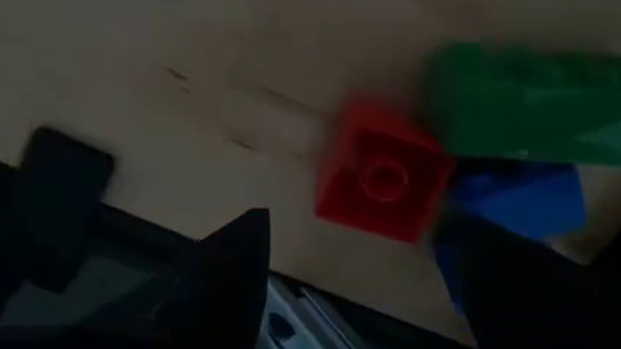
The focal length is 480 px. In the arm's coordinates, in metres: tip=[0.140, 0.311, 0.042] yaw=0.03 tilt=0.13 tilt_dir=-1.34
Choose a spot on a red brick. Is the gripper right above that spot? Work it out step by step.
Red brick: at (382, 178)
Spot straight below the gripper: (356, 172)
Error right in the picture ≈ 0.008 m
Error up in the picture ≈ -0.003 m
Picture right, in the arm's axes = (cos(yaw), sin(yaw)) = (cos(0.03), sin(0.03)) = (1.000, 0.030)
Picture up, in the arm's axes = (-sin(yaw), cos(yaw)) = (-0.030, 1.000)
Move = error right · picture right + error up · picture up = 0.008 · (1.000, 0.030) + (-0.003) · (-0.030, 1.000) = (0.008, -0.003) m
Target = tip + move = (0.140, 0.311) + (0.008, -0.003) = (0.148, 0.308) m
Length of the move = √(0.008² + (-0.003)²) = 0.009 m
Lined up (within 0.02 m)? 0.009 < 0.02, so yes
